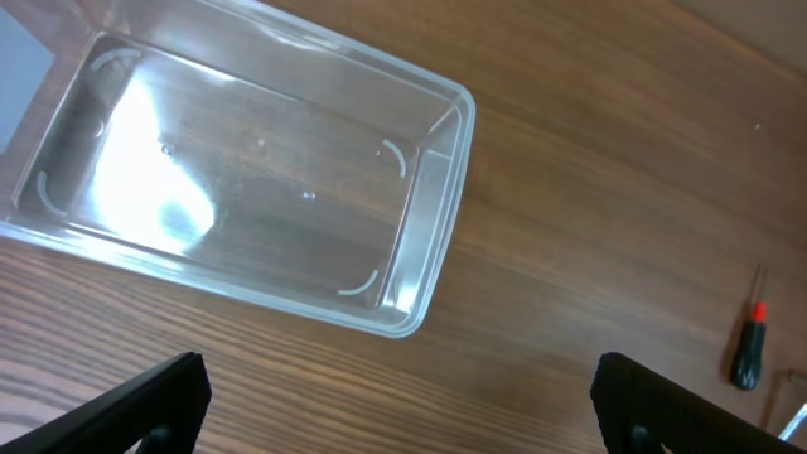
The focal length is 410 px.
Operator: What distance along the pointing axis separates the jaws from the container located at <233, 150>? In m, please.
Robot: About 0.266 metres
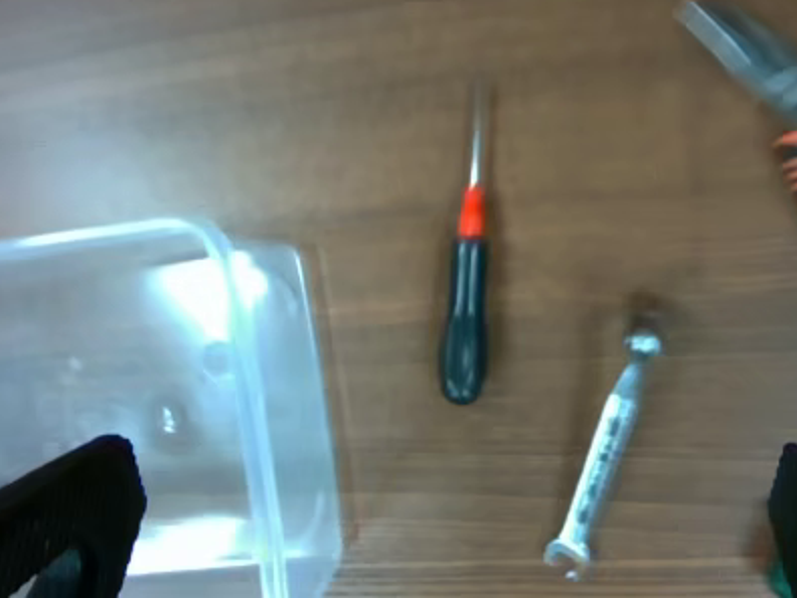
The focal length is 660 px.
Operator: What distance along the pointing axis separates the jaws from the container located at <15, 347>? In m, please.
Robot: About 0.220 metres
